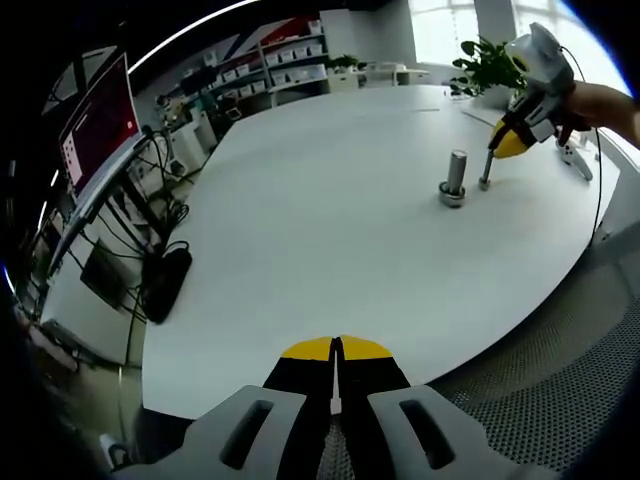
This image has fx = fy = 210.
the point at [360, 272] camera distance = 19.6 cm
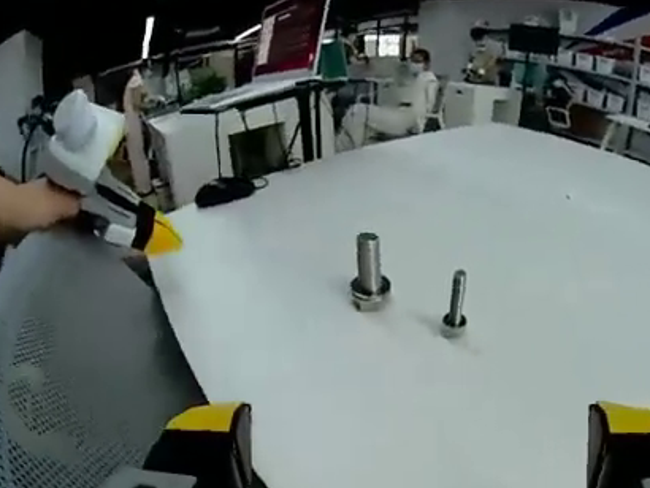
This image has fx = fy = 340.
the point at [341, 285] camera distance = 32.5 cm
